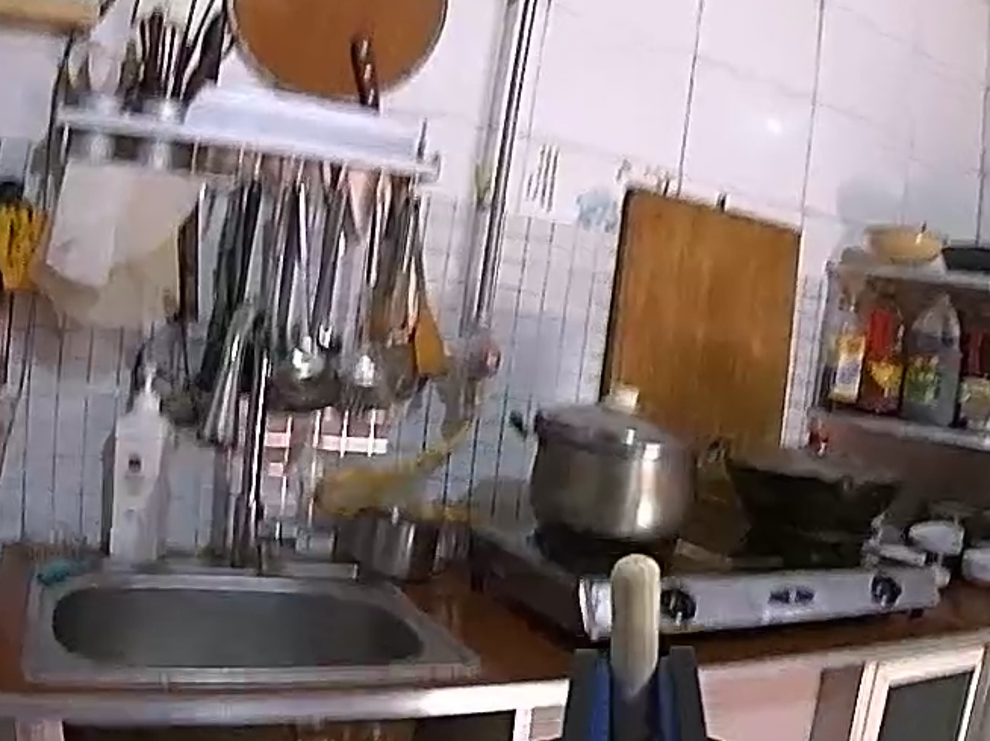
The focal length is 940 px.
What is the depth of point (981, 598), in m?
1.763
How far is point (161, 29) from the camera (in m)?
1.150
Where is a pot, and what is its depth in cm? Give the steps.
Position in the image: (610, 474)
Edge pixels: (535, 460), (693, 472)
Size in pixels = √((693 - 535)² + (472 - 460)²) = 158 px
Real size ≈ 22.5 cm
Depth = focal length · real size / size in pixels = 940 · 22.5 / 158 = 133.9 cm
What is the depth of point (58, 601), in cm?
100.1
